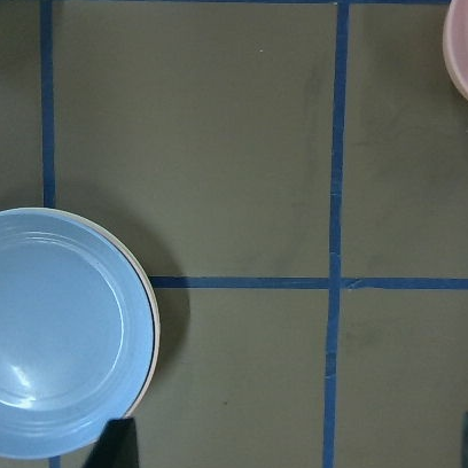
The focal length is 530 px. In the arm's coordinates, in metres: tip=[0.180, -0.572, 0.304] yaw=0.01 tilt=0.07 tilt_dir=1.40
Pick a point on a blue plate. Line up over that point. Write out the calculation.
Blue plate: pixel (29, 318)
Spot straight below the gripper: (268, 286)
Offset right in the picture: about -0.207 m
Offset up in the picture: about -0.022 m
Picture right, in the arm's axes = (cos(yaw), sin(yaw)) = (cos(0.01), sin(0.01)) = (1.000, 0.010)
Picture up, in the arm's axes = (-sin(yaw), cos(yaw)) = (-0.010, 1.000)
Move = offset right * picture right + offset up * picture up = -0.207 * (1.000, 0.010) + (-0.022) * (-0.010, 1.000) = (-0.207, -0.024) m
Target = tip + move = (0.180, -0.572) + (-0.207, -0.024) = (-0.027, -0.596) m
Distance to move = sqrt((-0.207)^2 + (-0.024)^2) = 0.208 m
Already lined up (within 0.02 m)? 0.208 >= 0.02, so no
